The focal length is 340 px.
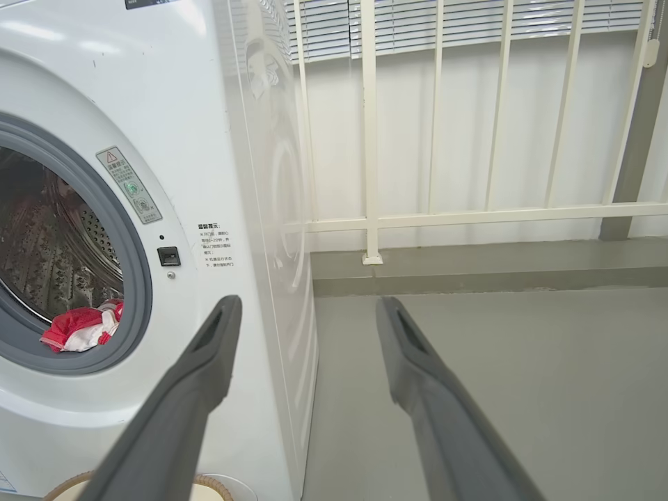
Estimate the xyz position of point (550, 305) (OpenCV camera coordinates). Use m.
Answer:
(0.636, 0.161, 1.058)

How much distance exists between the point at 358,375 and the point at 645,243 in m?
1.159

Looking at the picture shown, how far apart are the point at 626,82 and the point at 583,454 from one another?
1107 millimetres

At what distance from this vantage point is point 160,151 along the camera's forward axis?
0.293 m

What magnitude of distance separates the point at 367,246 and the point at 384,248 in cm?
16.2

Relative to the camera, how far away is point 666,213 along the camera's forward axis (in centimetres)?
115.2

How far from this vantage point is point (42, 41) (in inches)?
10.18

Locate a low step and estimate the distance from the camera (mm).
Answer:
(479, 267), 1155 mm

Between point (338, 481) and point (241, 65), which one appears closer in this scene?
point (241, 65)

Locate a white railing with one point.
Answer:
(368, 140)

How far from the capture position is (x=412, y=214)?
116.7cm

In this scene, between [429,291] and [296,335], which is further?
[429,291]

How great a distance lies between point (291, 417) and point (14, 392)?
1.347ft

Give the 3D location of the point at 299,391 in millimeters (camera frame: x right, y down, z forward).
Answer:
(-56, 229, 548)

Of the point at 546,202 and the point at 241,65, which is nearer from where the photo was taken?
the point at 241,65

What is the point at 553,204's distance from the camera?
1.241 metres

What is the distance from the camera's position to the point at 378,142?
1.150 m

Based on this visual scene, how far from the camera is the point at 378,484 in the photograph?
0.577 meters

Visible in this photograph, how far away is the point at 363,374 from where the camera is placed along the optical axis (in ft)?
2.665
